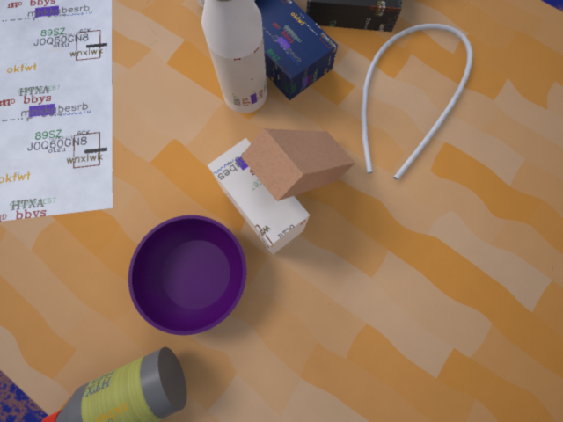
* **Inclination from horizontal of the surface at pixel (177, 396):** 90 degrees
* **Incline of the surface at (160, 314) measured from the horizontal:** 62 degrees
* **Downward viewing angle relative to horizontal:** 77 degrees
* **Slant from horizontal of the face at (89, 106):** 0 degrees
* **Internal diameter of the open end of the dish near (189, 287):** 98 mm
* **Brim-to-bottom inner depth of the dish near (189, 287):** 29 mm
